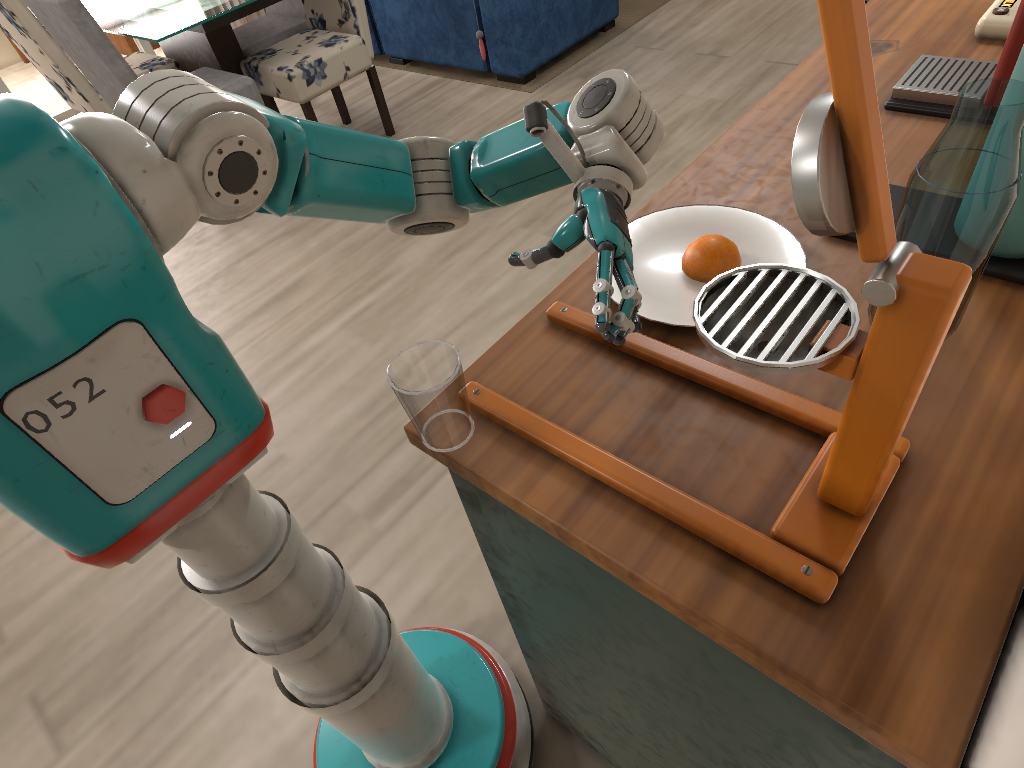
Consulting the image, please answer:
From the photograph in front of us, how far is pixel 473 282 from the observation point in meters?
2.233

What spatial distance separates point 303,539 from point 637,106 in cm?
53.5

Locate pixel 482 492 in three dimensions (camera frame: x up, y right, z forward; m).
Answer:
(-0.110, -0.030, 0.637)

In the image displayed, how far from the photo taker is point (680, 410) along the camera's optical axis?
0.595 metres

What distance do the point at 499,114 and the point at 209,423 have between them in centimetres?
301.7

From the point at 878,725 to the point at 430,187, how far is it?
52.9 centimetres

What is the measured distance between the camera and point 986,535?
0.468m

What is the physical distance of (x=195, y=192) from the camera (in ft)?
1.341

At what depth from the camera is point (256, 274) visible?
98.63 inches

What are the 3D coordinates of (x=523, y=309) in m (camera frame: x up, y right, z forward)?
(0.246, 0.038, 2.085)

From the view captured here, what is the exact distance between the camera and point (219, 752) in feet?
4.203

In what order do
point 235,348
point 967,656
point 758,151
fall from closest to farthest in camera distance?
1. point 967,656
2. point 758,151
3. point 235,348

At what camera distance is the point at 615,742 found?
998 mm

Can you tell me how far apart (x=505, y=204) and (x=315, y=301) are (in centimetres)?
187.1

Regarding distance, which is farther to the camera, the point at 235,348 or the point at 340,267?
the point at 340,267

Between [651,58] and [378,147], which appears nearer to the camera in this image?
[378,147]

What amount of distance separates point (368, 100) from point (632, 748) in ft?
11.629

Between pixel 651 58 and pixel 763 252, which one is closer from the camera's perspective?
pixel 763 252

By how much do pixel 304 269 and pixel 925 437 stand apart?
7.596 ft

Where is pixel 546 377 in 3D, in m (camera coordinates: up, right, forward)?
(0.007, 0.036, 0.653)

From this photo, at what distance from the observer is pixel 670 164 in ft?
8.407

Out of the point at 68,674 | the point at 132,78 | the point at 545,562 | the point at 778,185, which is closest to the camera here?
the point at 545,562

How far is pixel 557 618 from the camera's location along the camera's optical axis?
0.755 metres
